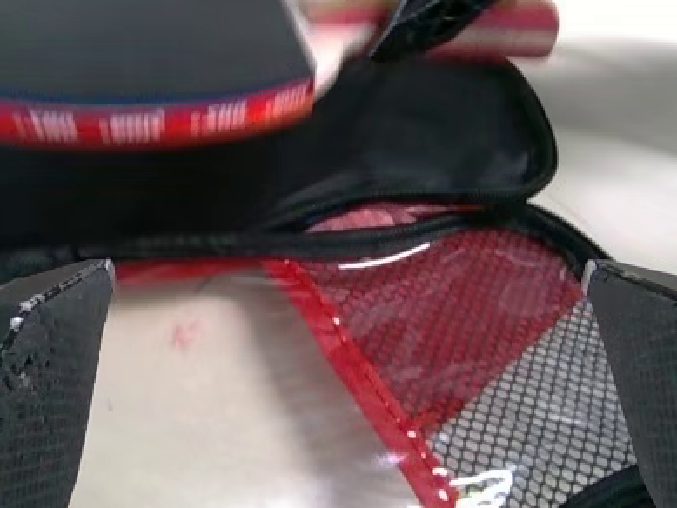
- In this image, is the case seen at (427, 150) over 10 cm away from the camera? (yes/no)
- yes
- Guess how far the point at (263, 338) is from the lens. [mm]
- 233 mm
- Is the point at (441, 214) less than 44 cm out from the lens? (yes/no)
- yes
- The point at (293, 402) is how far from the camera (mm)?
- 222 mm
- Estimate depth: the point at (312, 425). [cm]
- 21.8 cm
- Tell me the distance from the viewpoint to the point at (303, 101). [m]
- 0.211 m
